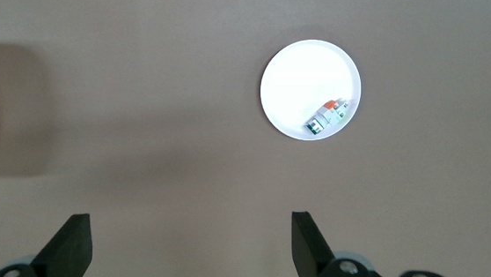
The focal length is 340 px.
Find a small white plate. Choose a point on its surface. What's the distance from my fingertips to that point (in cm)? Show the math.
Where the fingertips would meet: at (191, 219), depth ≈ 16.4 cm
Small white plate: at (311, 73), depth ≈ 62.8 cm
Ahead = object depth - fingertip depth = 62.8 - 16.4 = 46.4 cm
Right of the fingertips ≈ 18.9 cm
Down from the fingertips ≈ -9.9 cm
Distance = sqrt(ahead^2 + right^2 + down^2) = sqrt(46.4^2 + 18.9^2 + (-9.9)^2) = 51.1 cm
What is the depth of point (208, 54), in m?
0.631
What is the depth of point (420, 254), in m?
0.676
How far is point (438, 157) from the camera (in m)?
0.653
